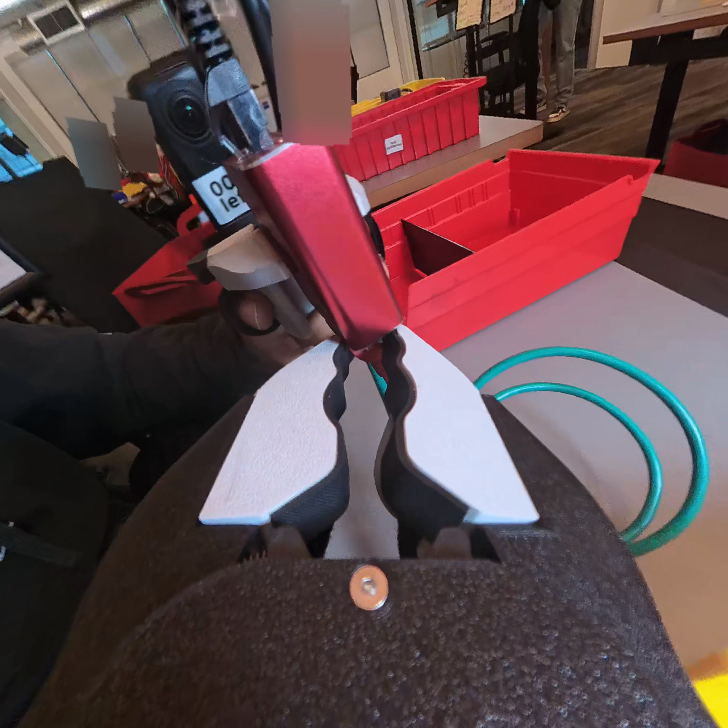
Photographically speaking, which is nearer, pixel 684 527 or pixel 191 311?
pixel 684 527

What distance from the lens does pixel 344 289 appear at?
104mm

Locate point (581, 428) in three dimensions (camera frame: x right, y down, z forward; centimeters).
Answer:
(17.3, 5.1, 25.3)

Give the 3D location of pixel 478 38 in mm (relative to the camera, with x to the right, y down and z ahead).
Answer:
(1019, -2890, 2818)

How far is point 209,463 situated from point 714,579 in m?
0.265

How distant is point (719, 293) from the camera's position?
0.302m

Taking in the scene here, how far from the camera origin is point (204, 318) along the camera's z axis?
1.081ft

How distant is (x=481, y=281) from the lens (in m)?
0.314

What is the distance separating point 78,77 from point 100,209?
20.318ft

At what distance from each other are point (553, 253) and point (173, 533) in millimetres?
381

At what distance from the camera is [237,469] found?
0.073 m

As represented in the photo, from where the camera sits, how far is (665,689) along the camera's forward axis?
0.043 m

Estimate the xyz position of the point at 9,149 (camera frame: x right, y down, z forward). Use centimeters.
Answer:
(-494.1, -299.0, 455.0)

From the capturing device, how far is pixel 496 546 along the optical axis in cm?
5.8

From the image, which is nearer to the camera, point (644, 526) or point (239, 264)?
point (239, 264)

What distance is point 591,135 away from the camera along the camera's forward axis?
102.41 inches

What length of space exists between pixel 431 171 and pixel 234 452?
0.759 m

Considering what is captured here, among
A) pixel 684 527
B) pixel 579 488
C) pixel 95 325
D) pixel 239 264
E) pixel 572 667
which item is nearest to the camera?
pixel 572 667

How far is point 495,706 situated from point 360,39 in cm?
683.2

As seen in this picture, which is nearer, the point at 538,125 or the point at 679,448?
the point at 679,448

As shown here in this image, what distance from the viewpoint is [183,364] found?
32.3cm

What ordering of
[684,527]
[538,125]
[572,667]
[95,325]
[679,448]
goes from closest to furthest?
[572,667]
[684,527]
[679,448]
[538,125]
[95,325]

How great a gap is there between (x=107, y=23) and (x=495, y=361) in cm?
718.7
